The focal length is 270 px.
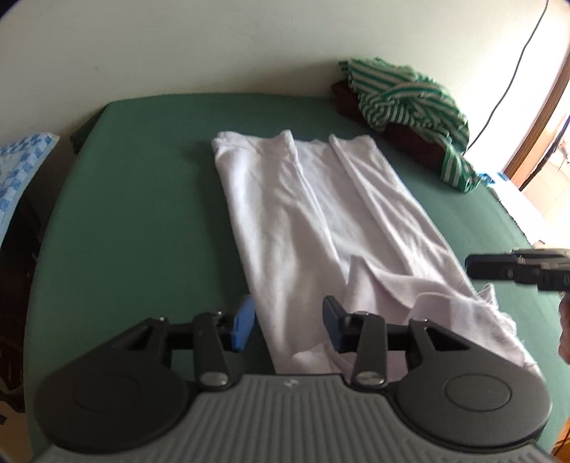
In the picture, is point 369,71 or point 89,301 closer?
point 89,301

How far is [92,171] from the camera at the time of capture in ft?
0.829

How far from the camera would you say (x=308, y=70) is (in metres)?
0.484

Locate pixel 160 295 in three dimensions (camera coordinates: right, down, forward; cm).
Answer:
(-10.5, 4.6, 18.8)

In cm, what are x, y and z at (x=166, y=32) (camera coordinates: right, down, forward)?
(-22.6, -36.1, 32.4)

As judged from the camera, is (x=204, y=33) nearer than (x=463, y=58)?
Yes

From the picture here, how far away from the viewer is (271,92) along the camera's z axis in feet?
1.640

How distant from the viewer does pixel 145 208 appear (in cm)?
23.8

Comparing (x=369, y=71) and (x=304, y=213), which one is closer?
(x=304, y=213)

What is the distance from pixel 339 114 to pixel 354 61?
0.120 metres

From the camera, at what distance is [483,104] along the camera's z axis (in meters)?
0.698

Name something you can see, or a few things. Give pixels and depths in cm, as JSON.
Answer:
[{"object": "bed", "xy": [142, 213], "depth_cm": 23.3}]

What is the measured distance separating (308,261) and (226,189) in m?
0.115

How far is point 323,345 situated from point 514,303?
0.304 metres

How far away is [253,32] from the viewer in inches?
15.14

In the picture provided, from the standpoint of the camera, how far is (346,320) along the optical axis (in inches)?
4.20

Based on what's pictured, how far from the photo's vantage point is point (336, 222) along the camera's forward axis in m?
0.283

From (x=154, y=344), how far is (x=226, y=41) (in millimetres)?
510
